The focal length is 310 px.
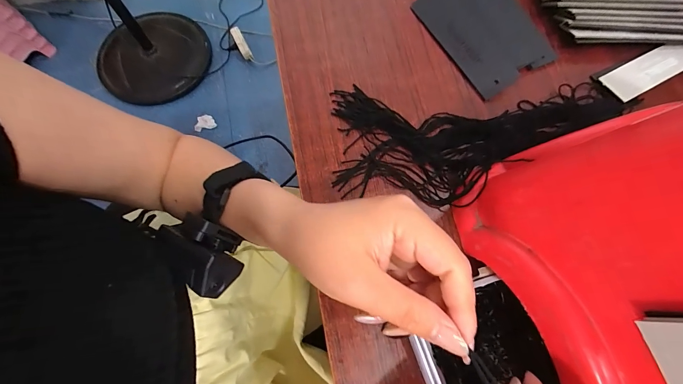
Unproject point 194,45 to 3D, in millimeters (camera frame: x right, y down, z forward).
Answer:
(-587, -586, 1248)

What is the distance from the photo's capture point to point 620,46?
309 mm

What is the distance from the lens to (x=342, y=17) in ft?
1.035

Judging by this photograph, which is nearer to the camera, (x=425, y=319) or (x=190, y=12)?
(x=425, y=319)

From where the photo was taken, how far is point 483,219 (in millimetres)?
238

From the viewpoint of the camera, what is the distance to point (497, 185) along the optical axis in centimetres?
23.1

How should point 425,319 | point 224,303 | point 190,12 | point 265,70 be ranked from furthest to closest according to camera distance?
point 190,12 > point 265,70 > point 224,303 > point 425,319

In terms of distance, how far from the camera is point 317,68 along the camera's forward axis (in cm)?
29.8

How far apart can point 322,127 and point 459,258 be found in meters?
0.177

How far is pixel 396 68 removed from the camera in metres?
0.303

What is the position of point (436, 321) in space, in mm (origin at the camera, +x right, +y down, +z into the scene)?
(42, 57, 138)

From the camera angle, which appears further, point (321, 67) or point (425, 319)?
point (321, 67)

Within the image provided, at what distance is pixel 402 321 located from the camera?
0.139 metres

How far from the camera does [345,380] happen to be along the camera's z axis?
0.714 feet

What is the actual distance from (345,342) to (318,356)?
0.680ft

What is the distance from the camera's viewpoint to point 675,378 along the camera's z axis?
123 millimetres

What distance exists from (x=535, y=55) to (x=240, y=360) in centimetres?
42.7

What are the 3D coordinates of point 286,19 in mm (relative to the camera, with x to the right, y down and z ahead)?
(-55, -175, 317)

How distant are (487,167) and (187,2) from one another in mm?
1559

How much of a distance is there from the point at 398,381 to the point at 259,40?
1302 mm

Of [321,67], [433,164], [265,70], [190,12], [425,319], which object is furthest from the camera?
[190,12]

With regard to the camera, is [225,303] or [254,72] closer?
[225,303]

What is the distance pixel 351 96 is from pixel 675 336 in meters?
0.249
